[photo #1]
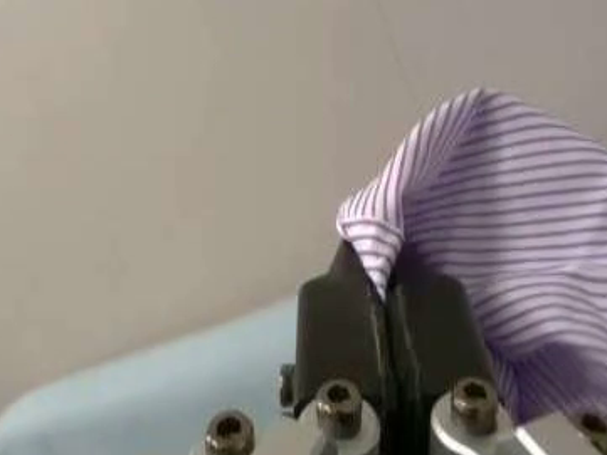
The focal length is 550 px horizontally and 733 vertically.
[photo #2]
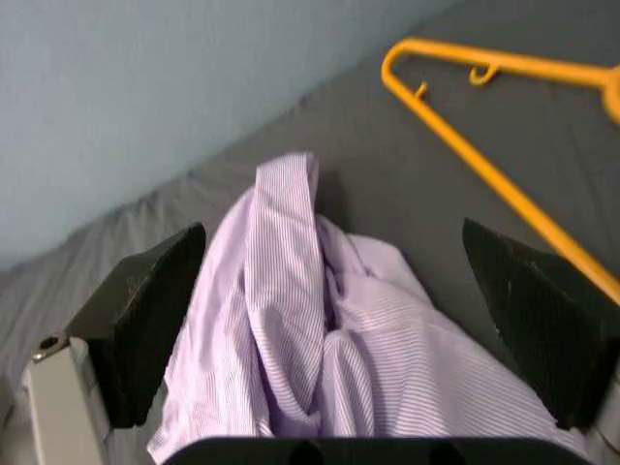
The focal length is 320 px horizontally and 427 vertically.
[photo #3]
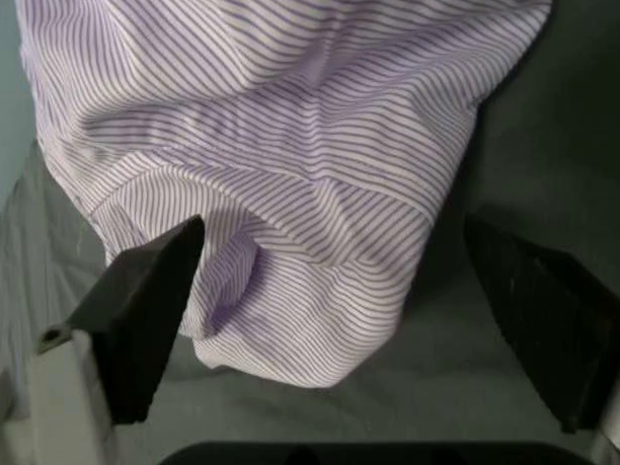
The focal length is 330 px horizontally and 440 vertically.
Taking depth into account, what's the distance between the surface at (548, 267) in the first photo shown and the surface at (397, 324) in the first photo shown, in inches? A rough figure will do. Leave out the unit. 2
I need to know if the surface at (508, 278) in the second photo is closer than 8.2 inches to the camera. Yep
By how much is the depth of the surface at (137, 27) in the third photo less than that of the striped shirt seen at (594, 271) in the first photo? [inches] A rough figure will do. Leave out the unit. 1
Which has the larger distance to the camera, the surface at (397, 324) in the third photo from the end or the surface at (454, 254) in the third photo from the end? surface at (454, 254) in the third photo from the end
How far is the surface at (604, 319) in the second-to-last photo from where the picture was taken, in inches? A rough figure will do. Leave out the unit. 3
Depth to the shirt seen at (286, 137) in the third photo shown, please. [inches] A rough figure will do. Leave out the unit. 5
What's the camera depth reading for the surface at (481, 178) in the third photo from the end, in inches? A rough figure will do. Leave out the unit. 6
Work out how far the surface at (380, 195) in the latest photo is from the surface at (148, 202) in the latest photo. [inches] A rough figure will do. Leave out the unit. 4
